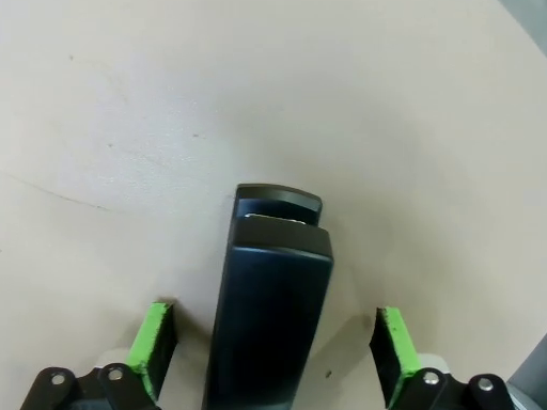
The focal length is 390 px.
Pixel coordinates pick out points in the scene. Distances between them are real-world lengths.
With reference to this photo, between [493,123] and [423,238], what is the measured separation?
61mm

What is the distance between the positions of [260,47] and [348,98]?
41 millimetres

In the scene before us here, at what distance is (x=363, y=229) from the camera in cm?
15.6

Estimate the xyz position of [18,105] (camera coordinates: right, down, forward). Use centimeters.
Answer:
(-11.3, -4.4, 14.2)

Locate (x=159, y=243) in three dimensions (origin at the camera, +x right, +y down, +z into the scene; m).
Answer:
(-0.046, 0.016, 0.154)

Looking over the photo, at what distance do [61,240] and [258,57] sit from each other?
11.4 centimetres

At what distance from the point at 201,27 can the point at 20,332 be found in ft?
0.548

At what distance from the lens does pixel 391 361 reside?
11.3 centimetres

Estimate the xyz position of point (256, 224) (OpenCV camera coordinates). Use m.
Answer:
(-0.005, 0.006, 0.116)

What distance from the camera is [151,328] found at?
0.119 metres

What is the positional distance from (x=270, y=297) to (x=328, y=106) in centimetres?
7.8

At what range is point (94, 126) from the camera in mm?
146

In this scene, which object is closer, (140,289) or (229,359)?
(229,359)

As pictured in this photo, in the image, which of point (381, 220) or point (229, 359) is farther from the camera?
point (381, 220)

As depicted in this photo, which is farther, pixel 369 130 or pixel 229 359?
pixel 369 130

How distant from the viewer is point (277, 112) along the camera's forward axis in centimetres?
14.8

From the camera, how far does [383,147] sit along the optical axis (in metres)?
0.152

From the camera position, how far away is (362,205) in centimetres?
15.5

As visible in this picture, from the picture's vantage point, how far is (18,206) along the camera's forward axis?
14.8cm

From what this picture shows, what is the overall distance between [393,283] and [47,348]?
16.6 centimetres

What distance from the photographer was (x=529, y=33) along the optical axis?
147mm
